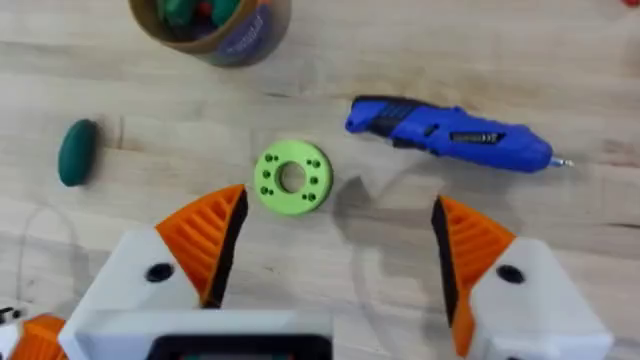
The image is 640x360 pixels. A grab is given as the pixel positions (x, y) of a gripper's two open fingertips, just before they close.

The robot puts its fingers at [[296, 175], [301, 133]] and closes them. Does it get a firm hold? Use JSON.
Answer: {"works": true}

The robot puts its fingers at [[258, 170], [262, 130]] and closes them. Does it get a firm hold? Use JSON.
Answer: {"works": false, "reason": "finger_hits_object"}

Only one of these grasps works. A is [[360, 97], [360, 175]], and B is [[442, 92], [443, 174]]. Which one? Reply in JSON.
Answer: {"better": "B", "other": "off_balance"}

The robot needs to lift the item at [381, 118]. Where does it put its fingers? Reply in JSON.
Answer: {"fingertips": [[434, 166], [451, 98]]}

